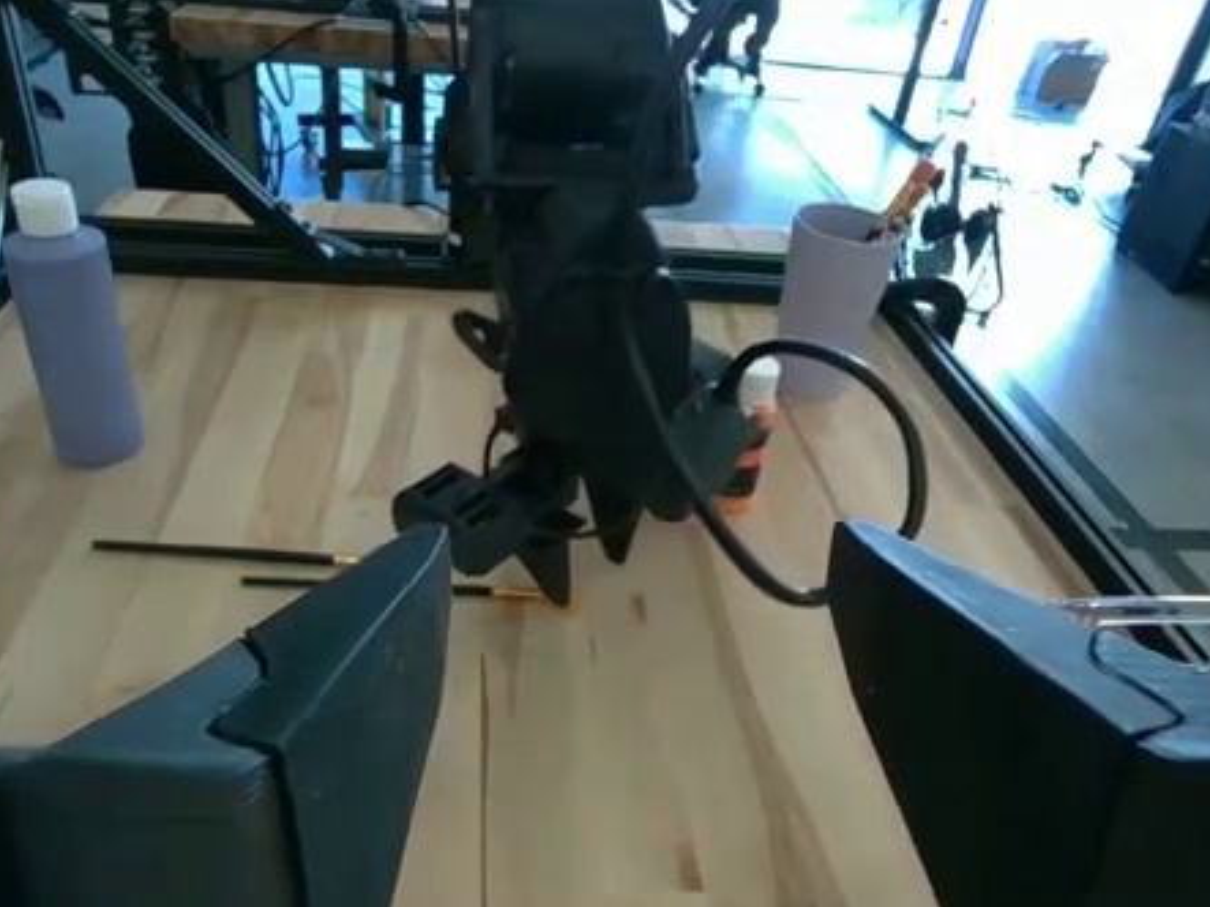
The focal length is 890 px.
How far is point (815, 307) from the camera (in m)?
0.63
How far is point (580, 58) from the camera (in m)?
0.31
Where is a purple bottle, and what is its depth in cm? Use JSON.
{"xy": [55, 249], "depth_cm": 45.5}
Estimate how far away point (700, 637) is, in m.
0.46
